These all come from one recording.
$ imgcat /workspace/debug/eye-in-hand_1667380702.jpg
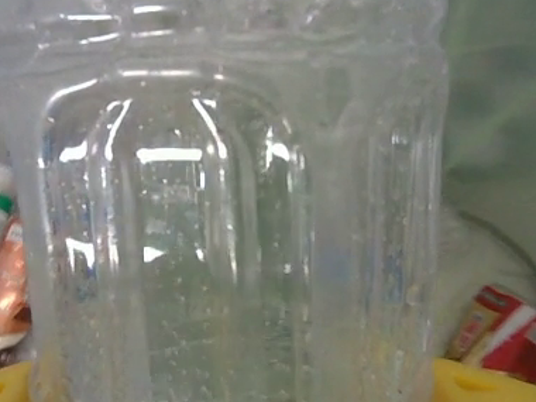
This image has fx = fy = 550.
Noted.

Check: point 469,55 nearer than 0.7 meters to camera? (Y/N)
Y
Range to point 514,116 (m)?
0.339 meters.
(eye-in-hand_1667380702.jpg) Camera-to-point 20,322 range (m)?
Point 20,322 sits about 0.492 meters away.
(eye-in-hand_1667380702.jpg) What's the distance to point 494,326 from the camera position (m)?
0.397 meters from the camera.
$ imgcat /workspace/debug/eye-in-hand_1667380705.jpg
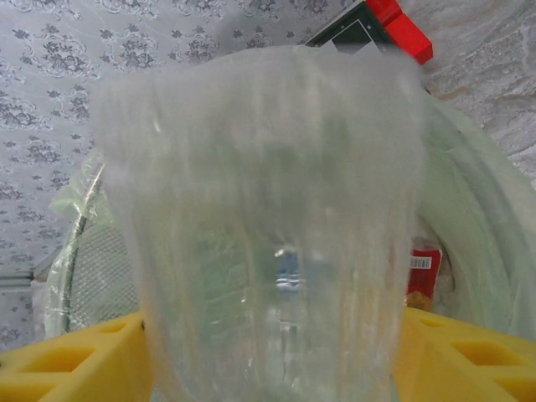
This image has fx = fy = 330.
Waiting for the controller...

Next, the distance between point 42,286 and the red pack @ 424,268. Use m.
0.812 meters
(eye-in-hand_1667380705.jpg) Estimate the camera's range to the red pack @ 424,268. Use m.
Looks like 0.322 meters.
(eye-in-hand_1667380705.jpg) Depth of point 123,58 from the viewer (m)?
Maybe 0.433 meters.
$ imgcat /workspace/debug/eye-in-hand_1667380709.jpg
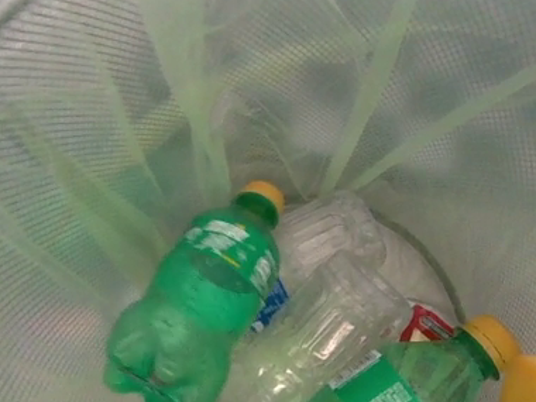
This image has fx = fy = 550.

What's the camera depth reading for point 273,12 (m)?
Estimated at 0.239 meters.
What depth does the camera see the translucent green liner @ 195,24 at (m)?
I'd say 0.231 meters.
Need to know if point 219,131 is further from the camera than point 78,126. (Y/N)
Y
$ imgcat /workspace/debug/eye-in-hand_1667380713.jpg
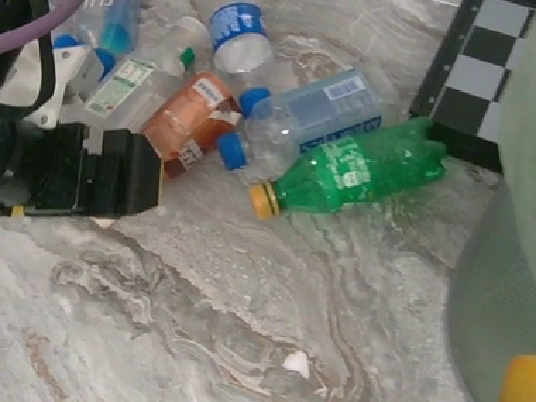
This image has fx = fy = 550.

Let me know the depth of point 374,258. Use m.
Around 0.469 meters.
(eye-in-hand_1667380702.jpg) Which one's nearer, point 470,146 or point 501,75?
The nearer one is point 501,75.
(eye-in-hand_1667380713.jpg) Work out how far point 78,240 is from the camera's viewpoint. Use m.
Roughly 0.488 meters.
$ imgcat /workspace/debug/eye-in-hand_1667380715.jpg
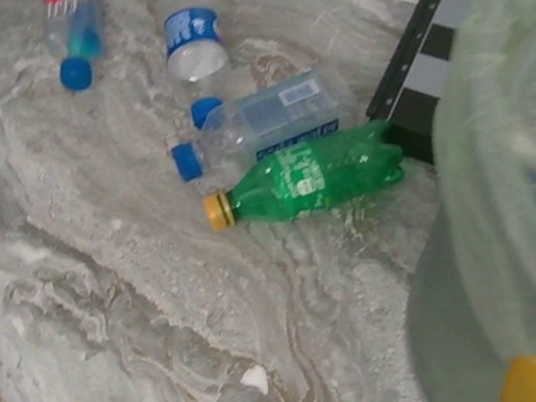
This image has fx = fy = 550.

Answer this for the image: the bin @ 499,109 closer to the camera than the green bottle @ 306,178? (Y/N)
Y
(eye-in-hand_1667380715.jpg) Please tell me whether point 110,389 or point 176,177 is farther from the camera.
It would be point 176,177.
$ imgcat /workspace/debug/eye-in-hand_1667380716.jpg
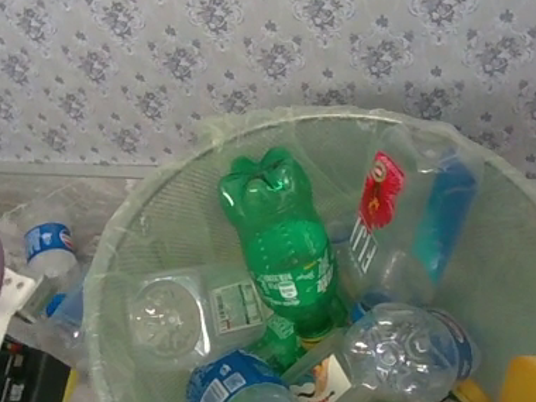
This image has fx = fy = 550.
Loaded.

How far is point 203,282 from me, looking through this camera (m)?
Close to 0.323 meters.
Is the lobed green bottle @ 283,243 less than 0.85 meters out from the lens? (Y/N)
Y
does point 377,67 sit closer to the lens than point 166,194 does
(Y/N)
N
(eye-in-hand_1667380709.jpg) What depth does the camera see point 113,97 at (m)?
I'd estimate 0.230 meters.
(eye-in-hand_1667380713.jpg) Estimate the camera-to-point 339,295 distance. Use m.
Roughly 0.457 meters.
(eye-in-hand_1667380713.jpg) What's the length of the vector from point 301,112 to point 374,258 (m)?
Estimated: 0.138 meters.
